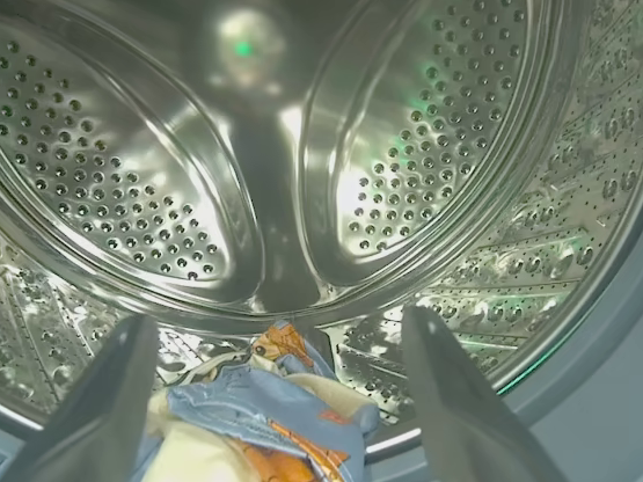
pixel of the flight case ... not in frame
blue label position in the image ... not in frame
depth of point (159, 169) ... 49.5 cm
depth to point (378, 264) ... 53.0 cm
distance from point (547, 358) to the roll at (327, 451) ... not in frame
